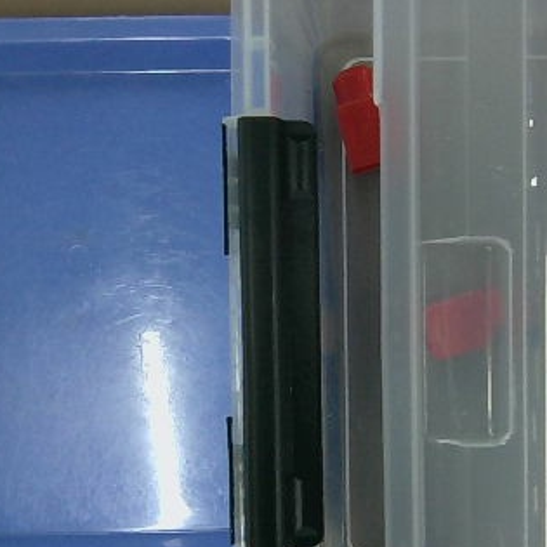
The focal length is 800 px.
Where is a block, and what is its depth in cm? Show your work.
Pixel: (356, 117)
Endpoints: (350, 64), (366, 172)
Apparent size = sqrt((366 - 350)^2 + (172 - 64)^2) = 109 px
True size ≈ 6.2 cm
Distance = focal length * true size / apparent size = 800 * 6.2 / 109 = 45.5 cm
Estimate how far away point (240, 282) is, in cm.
32.5
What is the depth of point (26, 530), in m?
0.500
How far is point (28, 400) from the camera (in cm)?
49.6
